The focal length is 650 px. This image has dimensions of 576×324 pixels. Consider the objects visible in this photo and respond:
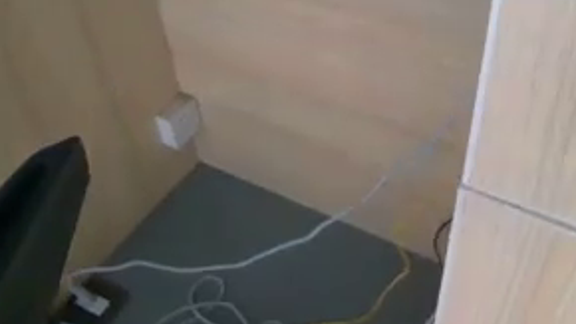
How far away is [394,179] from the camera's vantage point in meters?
1.188

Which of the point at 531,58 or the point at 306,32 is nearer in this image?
the point at 531,58

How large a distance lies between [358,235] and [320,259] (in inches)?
3.70

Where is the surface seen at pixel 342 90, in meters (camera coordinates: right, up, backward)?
(0.094, 0.122, -1.112)

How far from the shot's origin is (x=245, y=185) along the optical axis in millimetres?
1464

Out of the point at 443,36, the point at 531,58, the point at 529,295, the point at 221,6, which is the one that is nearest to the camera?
the point at 531,58

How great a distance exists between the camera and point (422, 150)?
1091 mm

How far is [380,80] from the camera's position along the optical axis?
3.431ft

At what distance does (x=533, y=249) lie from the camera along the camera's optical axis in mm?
340

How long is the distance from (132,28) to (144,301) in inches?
21.41

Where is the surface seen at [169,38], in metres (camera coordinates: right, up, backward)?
(-0.239, 0.250, -1.328)

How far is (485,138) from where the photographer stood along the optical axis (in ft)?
1.016

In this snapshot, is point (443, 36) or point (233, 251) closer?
point (443, 36)

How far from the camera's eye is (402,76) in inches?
39.75

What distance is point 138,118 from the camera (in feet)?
4.468

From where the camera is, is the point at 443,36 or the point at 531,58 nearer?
the point at 531,58

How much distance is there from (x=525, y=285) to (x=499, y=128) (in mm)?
113

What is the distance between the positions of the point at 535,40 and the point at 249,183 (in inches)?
48.35

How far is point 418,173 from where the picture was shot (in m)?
1.137

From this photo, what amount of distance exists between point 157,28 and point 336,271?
60.3 cm

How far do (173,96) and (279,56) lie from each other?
362 millimetres

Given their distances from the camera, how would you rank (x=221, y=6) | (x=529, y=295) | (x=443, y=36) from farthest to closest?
1. (x=221, y=6)
2. (x=443, y=36)
3. (x=529, y=295)

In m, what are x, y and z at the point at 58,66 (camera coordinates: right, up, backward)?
(-0.396, 0.165, -1.131)
